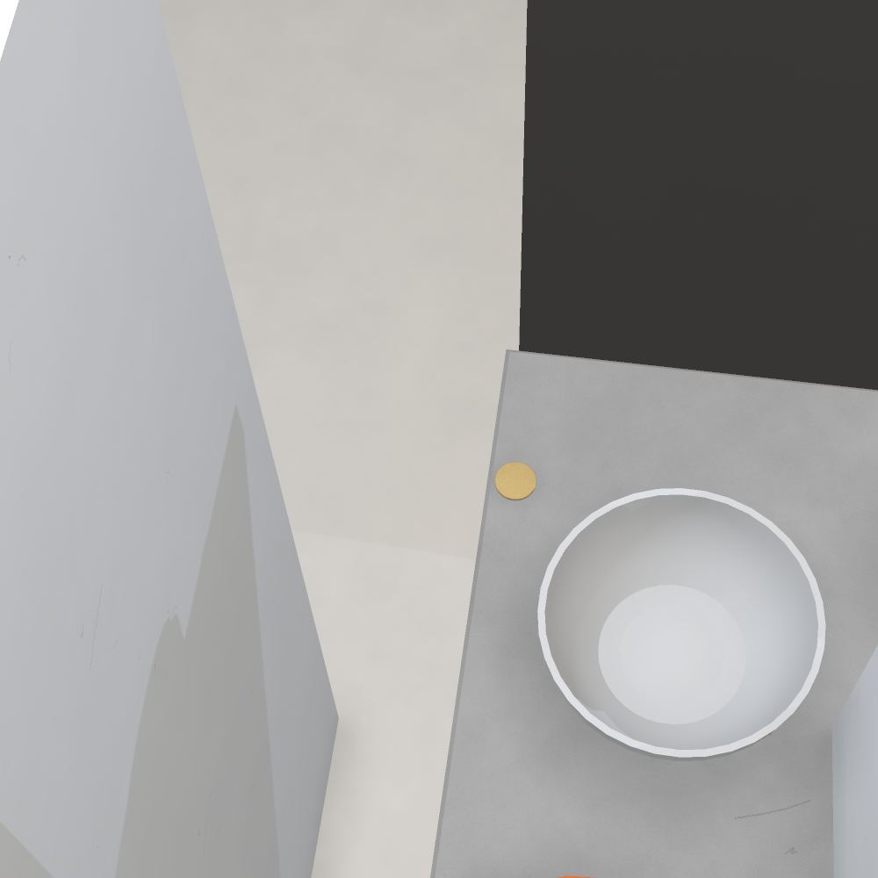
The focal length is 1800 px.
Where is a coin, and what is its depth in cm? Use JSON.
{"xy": [515, 481], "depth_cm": 81.5}
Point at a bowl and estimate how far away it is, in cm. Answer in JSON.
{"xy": [680, 624], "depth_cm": 78.0}
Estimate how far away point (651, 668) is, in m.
0.772
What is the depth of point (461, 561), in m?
1.505
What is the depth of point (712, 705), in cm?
76.3
